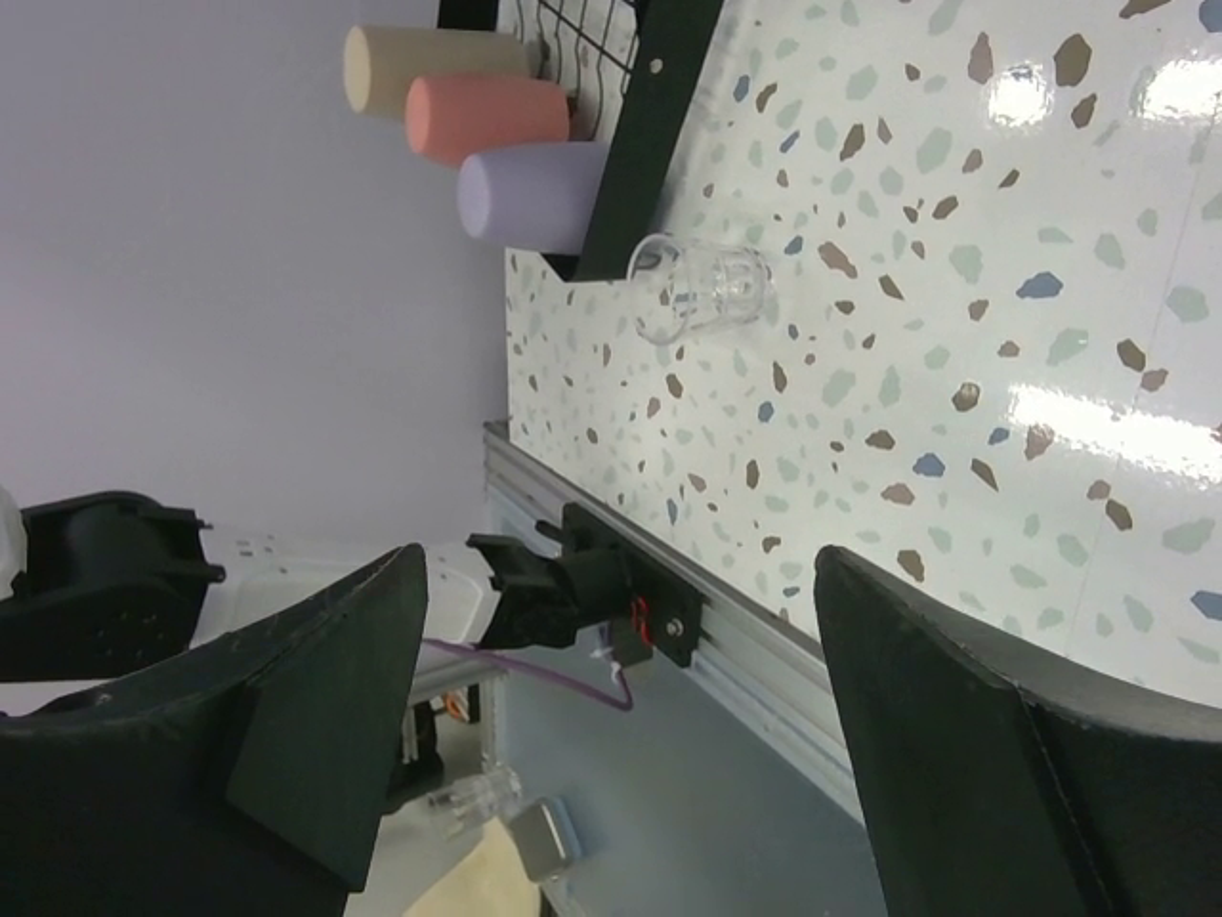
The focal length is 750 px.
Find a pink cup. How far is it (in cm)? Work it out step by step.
Position in the image: (487, 115)
Edge pixels: (405, 121), (569, 121)
Size in pixels = 569 - 405 = 164 px
Real size ≈ 12.0 cm
Depth = focal length * real size / size in pixels = 750 * 12.0 / 164 = 54.9 cm
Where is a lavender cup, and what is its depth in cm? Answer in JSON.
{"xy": [526, 191], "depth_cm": 47.1}
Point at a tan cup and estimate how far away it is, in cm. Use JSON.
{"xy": [421, 63], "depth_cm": 56.0}
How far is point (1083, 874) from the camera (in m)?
0.065
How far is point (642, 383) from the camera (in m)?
0.592
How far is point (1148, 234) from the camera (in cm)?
28.7
